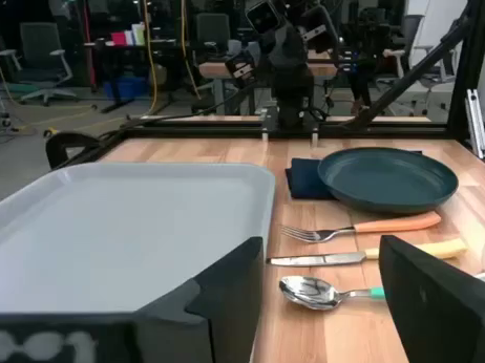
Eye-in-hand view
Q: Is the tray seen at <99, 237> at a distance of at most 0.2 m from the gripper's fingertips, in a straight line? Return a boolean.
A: False
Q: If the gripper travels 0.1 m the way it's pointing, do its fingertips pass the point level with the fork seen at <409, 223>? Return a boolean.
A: False
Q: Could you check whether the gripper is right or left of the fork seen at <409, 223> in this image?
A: Left
